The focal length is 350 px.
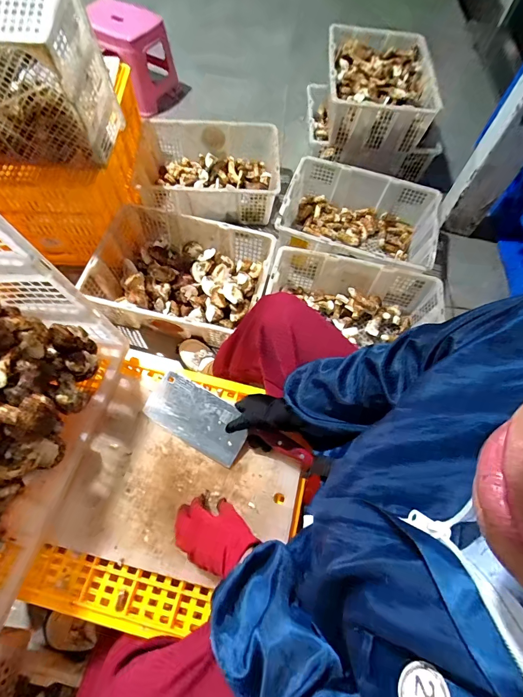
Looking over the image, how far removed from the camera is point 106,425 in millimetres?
618

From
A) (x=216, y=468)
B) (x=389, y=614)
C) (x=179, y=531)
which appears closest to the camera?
(x=389, y=614)

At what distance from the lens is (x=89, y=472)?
0.581m

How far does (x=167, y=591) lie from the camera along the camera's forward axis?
53.2 centimetres

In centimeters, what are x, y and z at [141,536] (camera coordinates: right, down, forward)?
(-18.6, 29.2, 54.7)

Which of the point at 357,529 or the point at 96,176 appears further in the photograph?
the point at 96,176

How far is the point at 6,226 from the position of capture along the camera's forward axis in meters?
0.425

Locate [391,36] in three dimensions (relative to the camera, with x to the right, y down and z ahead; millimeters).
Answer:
(383, -921, 1037)

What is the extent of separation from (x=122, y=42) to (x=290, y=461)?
1441 mm

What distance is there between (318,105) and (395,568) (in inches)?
56.25

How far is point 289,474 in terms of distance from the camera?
1.973 feet

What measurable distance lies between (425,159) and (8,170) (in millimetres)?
1255

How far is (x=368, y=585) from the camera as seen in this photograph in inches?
9.46

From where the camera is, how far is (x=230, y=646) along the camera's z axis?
15.08 inches

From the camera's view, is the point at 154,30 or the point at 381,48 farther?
the point at 154,30

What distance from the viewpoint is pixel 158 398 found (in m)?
0.633

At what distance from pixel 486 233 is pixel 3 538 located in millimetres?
1584

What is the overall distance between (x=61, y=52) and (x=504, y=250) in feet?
4.108

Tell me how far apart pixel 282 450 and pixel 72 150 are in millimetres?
842

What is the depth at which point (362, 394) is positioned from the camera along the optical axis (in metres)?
0.489

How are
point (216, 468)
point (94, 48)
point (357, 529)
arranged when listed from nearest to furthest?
point (357, 529) → point (216, 468) → point (94, 48)

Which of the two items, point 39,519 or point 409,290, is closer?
point 39,519

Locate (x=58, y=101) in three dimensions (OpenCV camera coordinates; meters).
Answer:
(-0.419, -0.509, 0.726)
